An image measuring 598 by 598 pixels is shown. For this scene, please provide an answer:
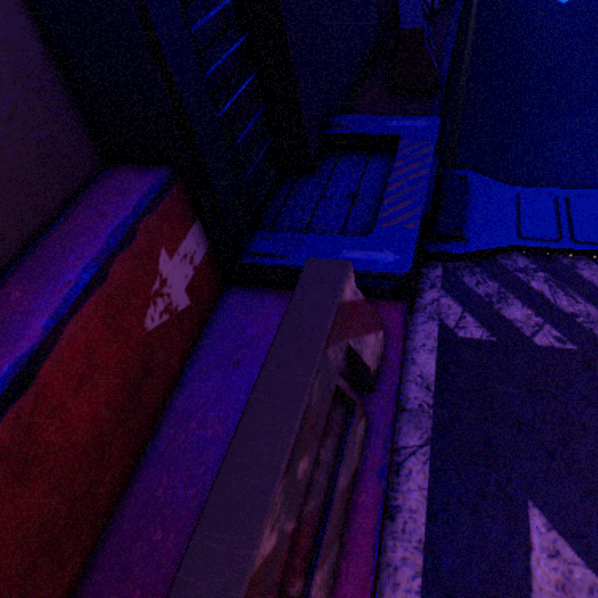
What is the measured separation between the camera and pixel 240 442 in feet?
8.78

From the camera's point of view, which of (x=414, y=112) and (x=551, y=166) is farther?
(x=414, y=112)

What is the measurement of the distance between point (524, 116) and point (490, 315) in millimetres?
3279

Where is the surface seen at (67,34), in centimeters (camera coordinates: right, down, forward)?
(-144, -168, 319)

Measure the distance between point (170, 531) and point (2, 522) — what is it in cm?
95

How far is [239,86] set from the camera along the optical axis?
444cm

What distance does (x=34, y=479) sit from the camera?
2935 millimetres

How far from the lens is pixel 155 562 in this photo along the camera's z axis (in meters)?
3.33

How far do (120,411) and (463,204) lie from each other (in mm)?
3351

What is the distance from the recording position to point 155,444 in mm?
3825

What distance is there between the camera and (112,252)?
10.7ft

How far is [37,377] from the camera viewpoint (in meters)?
2.85

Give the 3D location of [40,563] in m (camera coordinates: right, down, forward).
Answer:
(-1.27, 1.29, 3.06)

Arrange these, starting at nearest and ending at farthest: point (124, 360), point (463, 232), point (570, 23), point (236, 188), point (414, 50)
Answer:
point (124, 360) → point (236, 188) → point (463, 232) → point (414, 50) → point (570, 23)

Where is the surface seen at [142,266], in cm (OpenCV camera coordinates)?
(-100, -25, 354)

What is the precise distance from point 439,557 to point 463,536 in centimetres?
18

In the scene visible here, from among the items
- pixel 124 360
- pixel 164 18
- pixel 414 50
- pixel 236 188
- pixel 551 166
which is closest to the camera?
pixel 164 18

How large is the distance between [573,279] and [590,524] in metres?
1.94

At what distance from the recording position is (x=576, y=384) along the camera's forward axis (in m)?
3.53

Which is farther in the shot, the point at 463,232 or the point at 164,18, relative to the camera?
the point at 463,232

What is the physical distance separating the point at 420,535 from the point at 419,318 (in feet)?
5.22

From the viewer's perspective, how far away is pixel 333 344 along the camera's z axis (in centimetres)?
311

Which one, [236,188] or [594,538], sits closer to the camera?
[594,538]
